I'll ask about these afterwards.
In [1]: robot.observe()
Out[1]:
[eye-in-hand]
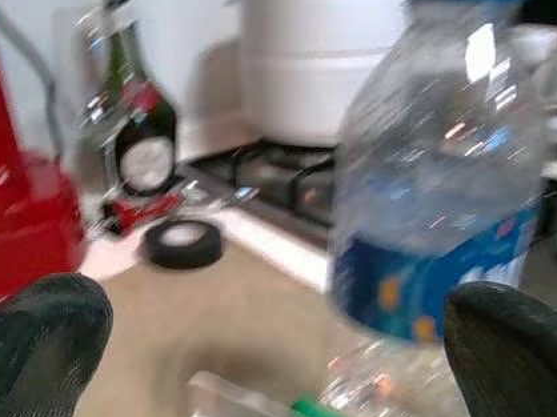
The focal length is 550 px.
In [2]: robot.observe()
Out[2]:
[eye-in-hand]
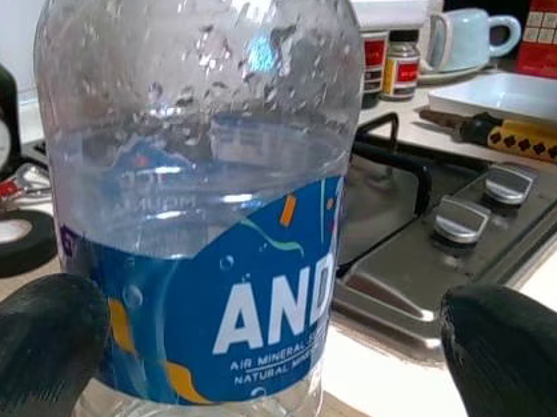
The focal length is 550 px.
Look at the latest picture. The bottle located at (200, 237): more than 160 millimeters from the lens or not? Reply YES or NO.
NO
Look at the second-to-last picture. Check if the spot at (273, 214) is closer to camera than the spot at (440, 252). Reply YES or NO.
NO
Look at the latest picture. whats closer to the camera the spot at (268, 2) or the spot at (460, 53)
The spot at (268, 2) is closer to the camera.
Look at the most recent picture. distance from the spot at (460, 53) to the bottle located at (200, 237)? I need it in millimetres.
Roughly 842 millimeters in a straight line.
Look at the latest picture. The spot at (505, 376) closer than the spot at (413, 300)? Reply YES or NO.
YES
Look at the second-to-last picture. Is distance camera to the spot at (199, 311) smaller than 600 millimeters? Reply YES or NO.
YES
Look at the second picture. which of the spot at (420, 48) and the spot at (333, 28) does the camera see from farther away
That's the spot at (420, 48).
